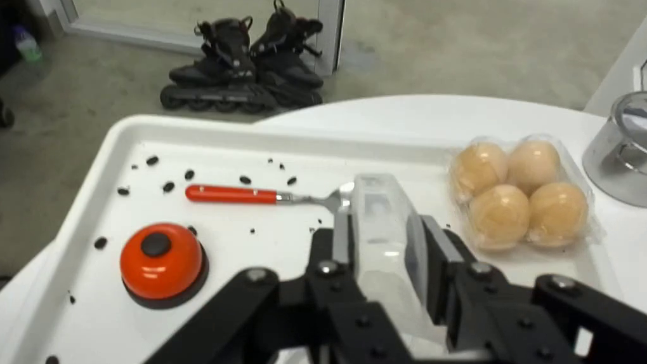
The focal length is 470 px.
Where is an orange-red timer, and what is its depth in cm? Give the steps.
Location: (160, 263)
Endpoints: (119, 264), (202, 259)
Size in pixels = √((202 − 119)² + (264 − 259)²) = 83 px
True size ≈ 6.2 cm
Depth = focal length × true size / size in pixels = 470 × 6.2 / 83 = 35.1 cm
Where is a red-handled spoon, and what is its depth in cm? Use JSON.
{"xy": [233, 195], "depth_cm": 43.2}
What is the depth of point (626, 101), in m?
0.445
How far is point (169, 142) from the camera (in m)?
0.481
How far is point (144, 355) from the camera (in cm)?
34.8
